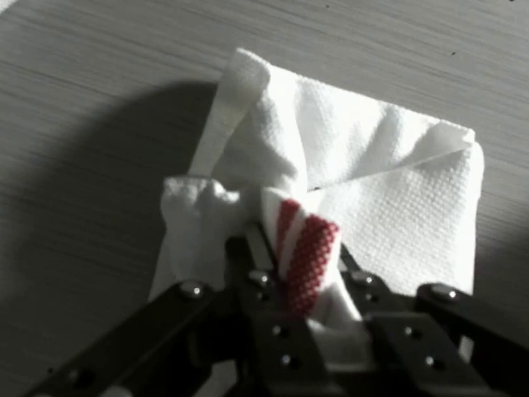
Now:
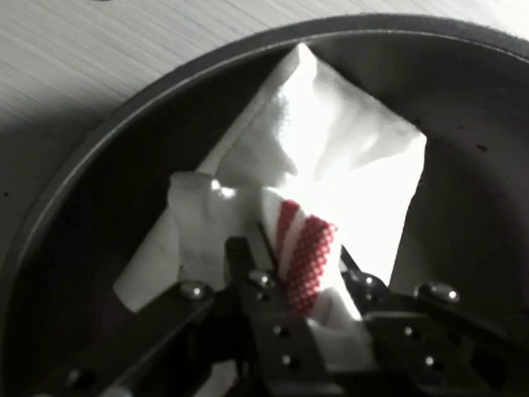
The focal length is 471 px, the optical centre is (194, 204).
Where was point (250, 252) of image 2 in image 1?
on the gripper
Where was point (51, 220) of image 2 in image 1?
moved
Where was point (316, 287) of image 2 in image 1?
moved
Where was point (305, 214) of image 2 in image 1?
moved
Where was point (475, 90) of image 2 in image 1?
out of view
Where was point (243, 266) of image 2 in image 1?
on the gripper
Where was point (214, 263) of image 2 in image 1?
moved
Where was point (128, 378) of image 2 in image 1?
on the gripper
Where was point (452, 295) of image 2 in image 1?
on the gripper
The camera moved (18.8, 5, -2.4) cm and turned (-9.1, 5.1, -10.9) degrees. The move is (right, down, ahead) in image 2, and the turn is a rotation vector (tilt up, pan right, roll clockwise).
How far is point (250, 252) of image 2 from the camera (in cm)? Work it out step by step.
Match in image 1: it moves with the camera, so can't triangulate
Depth: about 14.7 cm
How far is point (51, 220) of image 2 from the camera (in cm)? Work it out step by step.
Match in image 1: it moved, so can't triangulate
Depth: about 19.2 cm
